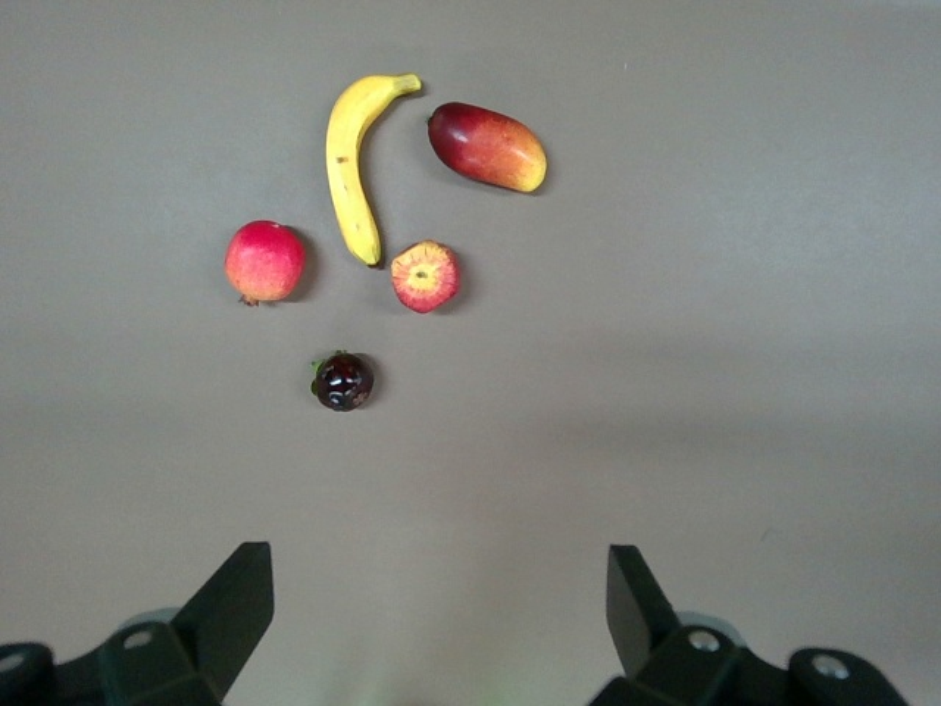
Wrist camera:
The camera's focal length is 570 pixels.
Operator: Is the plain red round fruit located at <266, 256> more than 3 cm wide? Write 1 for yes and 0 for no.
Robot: 1
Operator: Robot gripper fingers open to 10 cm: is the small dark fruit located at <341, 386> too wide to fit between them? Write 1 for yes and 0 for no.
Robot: 0
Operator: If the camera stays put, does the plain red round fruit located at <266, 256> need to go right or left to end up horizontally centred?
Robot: Right.
